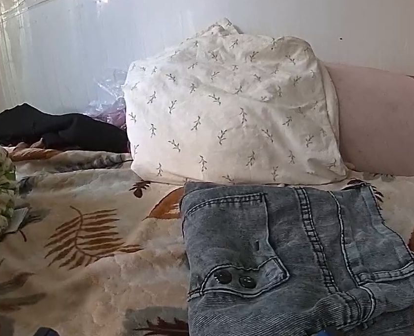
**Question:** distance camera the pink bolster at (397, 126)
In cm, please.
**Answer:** I'd say 57.1 cm.

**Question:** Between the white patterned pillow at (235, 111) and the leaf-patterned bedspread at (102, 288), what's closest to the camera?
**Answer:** The leaf-patterned bedspread sits closer.

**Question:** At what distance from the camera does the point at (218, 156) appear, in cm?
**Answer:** Roughly 49.1 cm.

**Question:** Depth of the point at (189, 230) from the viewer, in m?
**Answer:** Maybe 0.285 m.

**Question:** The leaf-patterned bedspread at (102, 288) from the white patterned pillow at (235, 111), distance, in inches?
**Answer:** About 13.3 in.

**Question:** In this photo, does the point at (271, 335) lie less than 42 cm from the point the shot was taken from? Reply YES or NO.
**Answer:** YES

